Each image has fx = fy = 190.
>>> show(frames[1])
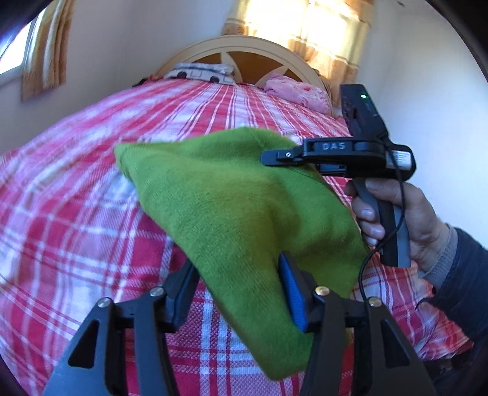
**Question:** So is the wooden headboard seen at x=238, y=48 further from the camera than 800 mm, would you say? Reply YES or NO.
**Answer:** YES

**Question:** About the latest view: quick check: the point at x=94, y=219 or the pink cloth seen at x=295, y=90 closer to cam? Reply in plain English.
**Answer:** Should be the point at x=94, y=219.

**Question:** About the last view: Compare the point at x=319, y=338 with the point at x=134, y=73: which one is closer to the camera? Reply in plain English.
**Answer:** The point at x=319, y=338 is closest.

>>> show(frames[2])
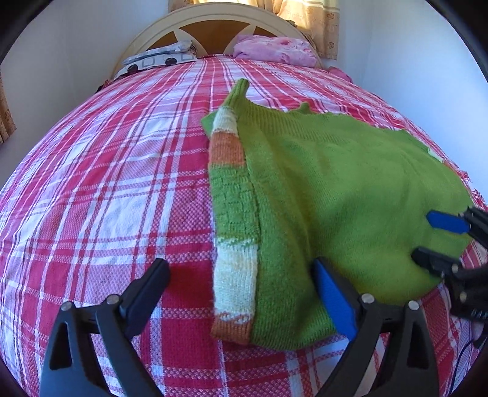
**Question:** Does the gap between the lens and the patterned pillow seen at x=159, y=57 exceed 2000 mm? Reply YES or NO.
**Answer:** NO

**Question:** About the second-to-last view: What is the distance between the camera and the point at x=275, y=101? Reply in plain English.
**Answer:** About 1009 mm.

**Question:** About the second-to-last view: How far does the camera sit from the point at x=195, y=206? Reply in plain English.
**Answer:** Maybe 112 mm.

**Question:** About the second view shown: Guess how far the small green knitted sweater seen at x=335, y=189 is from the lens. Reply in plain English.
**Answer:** I'd say 126 mm.

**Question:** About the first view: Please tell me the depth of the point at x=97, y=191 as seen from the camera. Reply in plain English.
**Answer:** It's about 184 mm away.

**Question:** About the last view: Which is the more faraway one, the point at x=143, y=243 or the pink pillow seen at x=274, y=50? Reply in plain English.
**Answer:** I'd go with the pink pillow seen at x=274, y=50.

